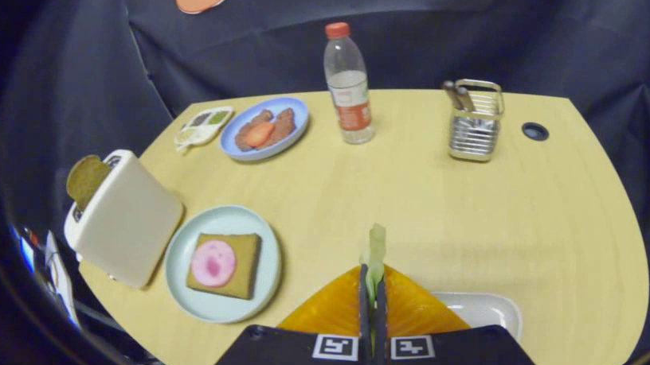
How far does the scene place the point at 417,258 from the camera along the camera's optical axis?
28.3 centimetres

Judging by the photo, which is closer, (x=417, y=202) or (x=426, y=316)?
(x=426, y=316)

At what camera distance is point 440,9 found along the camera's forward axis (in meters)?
0.437

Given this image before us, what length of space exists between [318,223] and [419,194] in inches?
5.99

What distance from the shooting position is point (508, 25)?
39.5cm

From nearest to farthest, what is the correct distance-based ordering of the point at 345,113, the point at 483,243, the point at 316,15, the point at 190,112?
the point at 483,243, the point at 345,113, the point at 316,15, the point at 190,112

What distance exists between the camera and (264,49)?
68.5cm

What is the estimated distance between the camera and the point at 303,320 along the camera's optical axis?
0.293ft

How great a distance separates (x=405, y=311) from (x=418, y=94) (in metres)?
0.555

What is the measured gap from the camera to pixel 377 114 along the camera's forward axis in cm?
51.0

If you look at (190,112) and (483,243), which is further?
(190,112)

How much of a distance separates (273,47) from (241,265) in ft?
2.270

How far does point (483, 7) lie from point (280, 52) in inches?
23.40

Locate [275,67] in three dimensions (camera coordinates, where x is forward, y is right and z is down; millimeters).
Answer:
(728, -175, -405)

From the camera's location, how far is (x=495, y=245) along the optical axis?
256 mm

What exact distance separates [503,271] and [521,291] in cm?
3.9

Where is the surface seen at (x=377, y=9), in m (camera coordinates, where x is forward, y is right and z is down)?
(0.495, 0.108, -0.500)

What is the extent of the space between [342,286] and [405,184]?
0.912 feet

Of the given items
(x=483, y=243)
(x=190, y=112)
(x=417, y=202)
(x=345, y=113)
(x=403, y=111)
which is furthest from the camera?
(x=190, y=112)

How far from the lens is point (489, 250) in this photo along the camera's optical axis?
0.839ft

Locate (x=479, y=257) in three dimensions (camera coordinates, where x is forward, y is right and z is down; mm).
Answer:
(254, 177, 109)

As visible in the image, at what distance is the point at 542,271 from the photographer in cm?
20.4

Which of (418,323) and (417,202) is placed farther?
(417,202)
